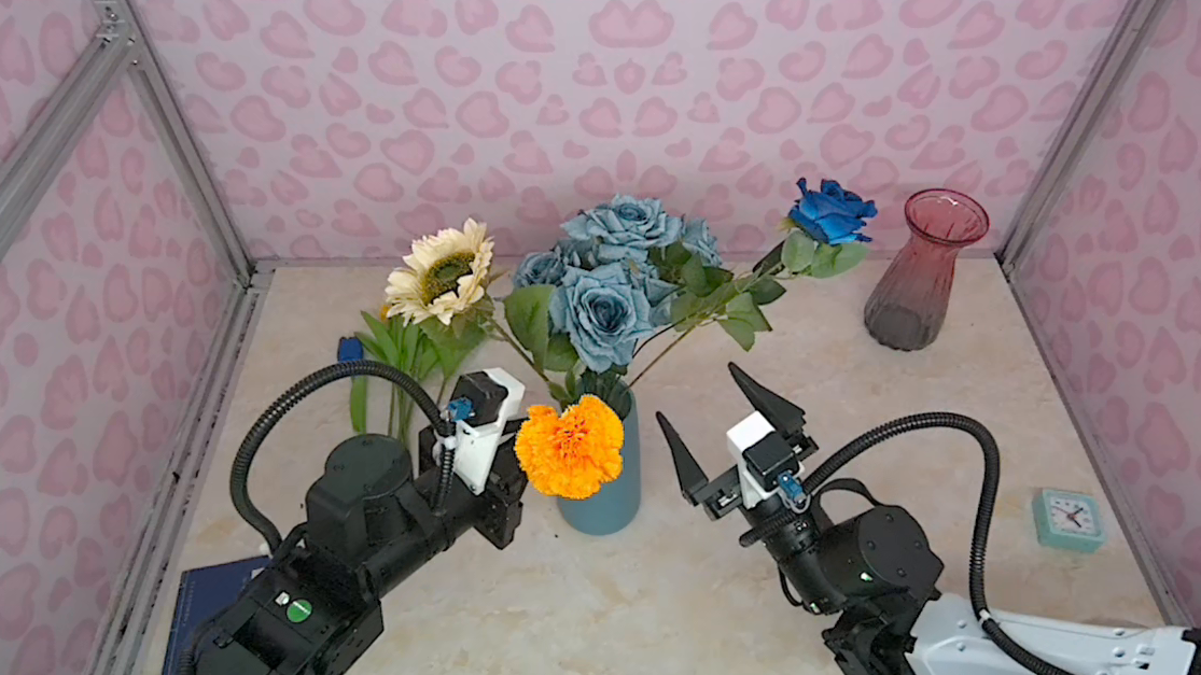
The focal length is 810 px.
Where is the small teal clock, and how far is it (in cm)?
(1071, 520), 93.3 cm
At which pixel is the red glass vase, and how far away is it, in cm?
(907, 308), 107.0 cm
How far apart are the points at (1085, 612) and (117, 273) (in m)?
1.175
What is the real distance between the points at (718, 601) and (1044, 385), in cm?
55.7
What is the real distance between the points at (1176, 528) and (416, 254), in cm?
93.6
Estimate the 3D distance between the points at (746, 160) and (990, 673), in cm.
75.1
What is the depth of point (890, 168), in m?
1.154
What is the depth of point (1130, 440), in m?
1.034
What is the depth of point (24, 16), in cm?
80.4
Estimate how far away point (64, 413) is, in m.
0.865
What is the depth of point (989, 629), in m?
0.561
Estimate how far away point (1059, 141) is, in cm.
110.4
